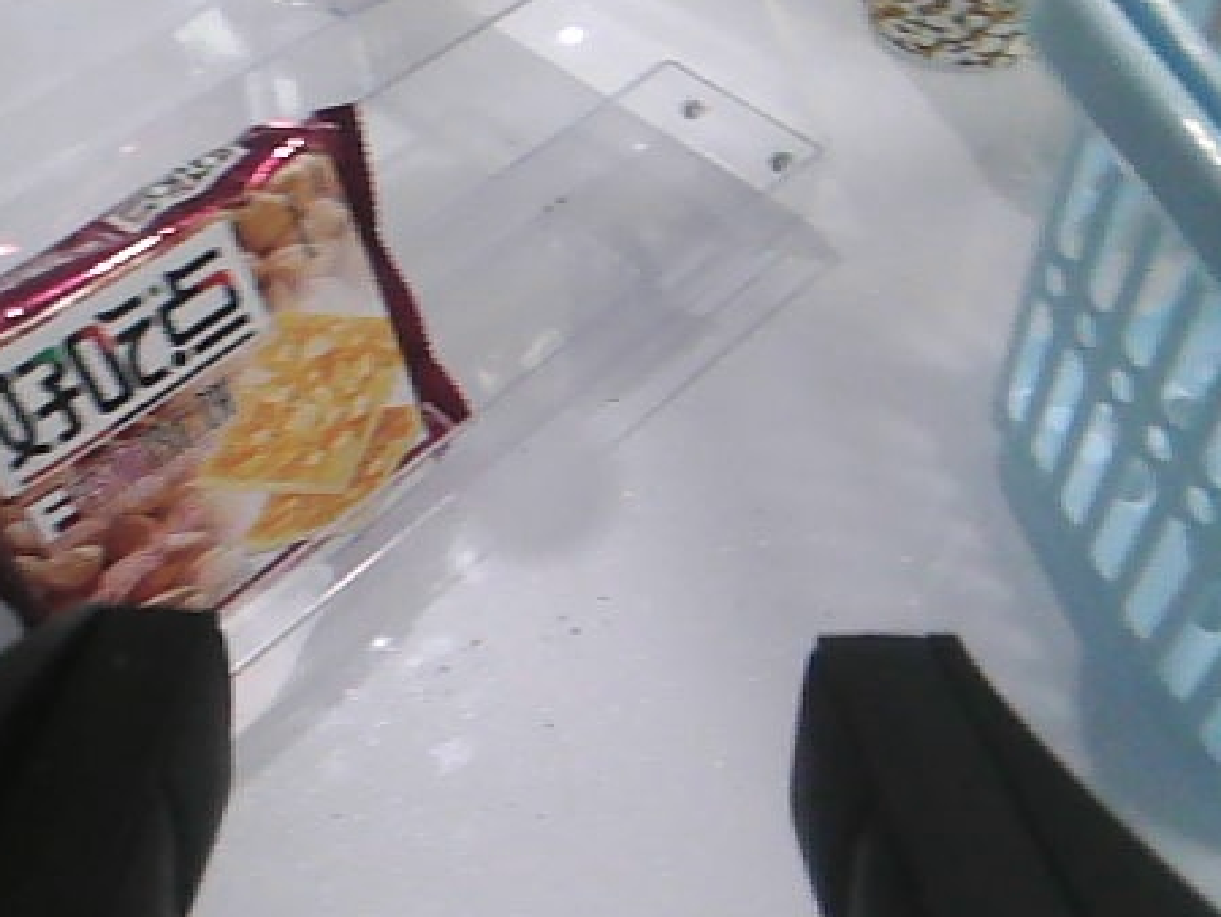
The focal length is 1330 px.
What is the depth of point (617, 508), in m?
0.431
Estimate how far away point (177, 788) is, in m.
0.099
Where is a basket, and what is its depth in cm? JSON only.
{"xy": [1203, 362], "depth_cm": 31.4}
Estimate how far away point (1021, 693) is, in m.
0.390
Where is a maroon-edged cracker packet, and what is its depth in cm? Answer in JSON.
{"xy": [191, 394], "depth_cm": 35.0}
